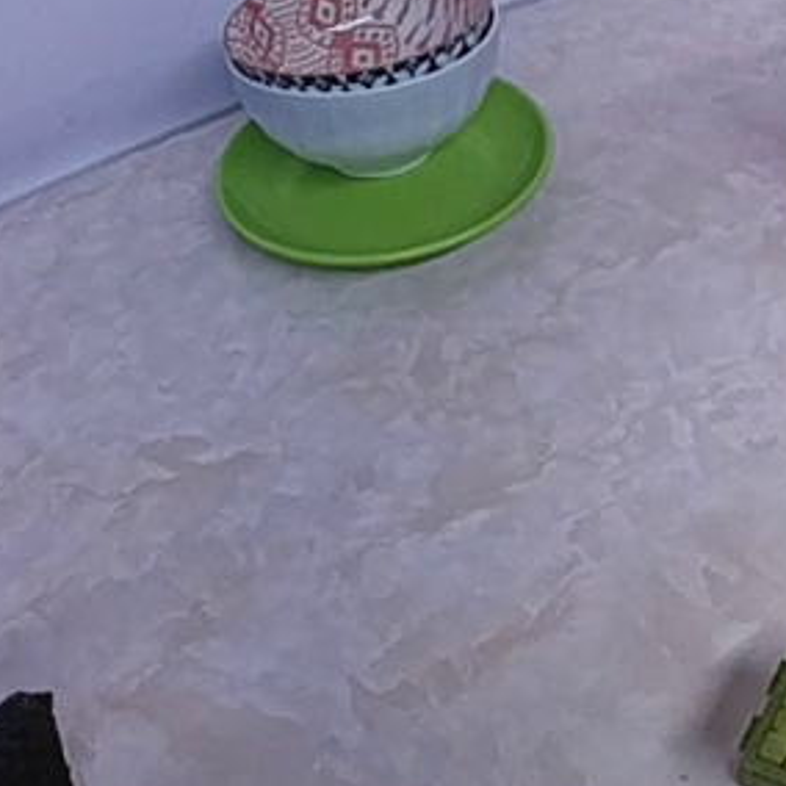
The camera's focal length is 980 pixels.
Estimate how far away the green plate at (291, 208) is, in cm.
41.8
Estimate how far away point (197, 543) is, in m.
0.30
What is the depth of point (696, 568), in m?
0.28
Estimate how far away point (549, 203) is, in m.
0.42
